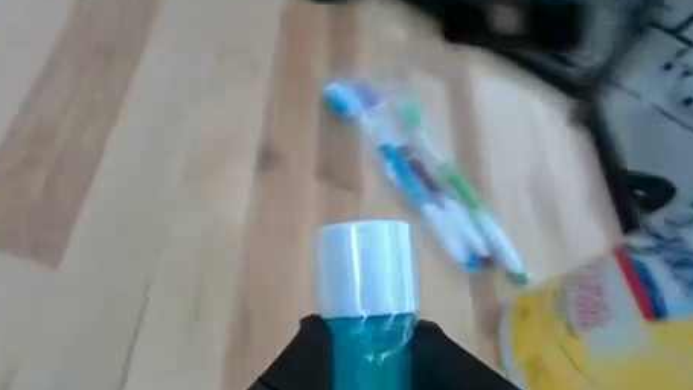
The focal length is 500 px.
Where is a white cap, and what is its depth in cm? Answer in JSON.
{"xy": [364, 253], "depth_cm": 10.0}
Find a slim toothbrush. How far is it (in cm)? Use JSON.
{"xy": [447, 171], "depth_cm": 41.2}
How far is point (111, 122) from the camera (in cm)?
28.9
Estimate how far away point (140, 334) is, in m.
0.240
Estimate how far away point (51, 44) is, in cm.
29.4
